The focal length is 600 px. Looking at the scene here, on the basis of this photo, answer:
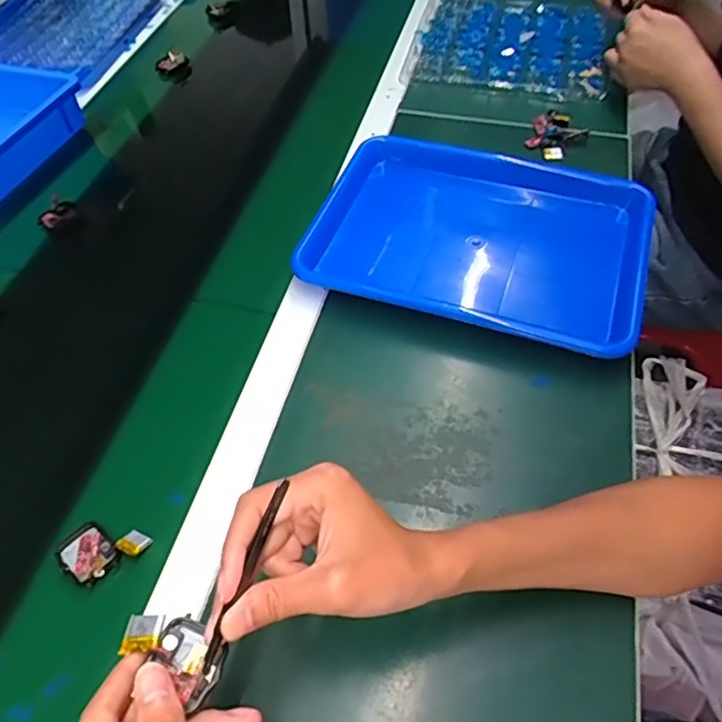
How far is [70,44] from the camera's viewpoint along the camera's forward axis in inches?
35.74

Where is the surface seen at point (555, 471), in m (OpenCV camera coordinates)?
(0.157, 0.089, 0.485)

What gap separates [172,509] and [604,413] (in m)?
0.363

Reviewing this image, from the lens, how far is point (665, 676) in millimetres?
669

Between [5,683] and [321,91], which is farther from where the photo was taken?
[321,91]

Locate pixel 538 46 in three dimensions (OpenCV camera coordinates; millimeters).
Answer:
(258, -456, 880)

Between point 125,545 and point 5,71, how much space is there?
0.753 m

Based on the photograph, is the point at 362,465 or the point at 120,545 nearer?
the point at 120,545

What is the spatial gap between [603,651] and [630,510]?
0.097m

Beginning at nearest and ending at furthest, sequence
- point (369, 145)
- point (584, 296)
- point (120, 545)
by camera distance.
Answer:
point (120, 545) → point (584, 296) → point (369, 145)

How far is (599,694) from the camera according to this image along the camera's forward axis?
1.279 feet

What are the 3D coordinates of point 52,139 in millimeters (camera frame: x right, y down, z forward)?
(-394, -282, 767)

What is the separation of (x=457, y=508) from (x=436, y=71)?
646 mm

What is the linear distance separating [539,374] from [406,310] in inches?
5.27

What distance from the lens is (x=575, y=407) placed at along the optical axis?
20.36 inches

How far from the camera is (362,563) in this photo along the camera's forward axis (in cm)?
32.1

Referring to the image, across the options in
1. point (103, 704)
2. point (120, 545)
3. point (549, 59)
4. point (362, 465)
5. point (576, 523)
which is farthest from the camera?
point (549, 59)

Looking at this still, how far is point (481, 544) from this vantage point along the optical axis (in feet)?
1.171

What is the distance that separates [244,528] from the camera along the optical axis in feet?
1.034

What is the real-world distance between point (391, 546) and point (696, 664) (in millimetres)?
565

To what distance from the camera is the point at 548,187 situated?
675 mm

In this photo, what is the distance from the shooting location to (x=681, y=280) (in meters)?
0.853

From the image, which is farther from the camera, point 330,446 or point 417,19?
point 417,19
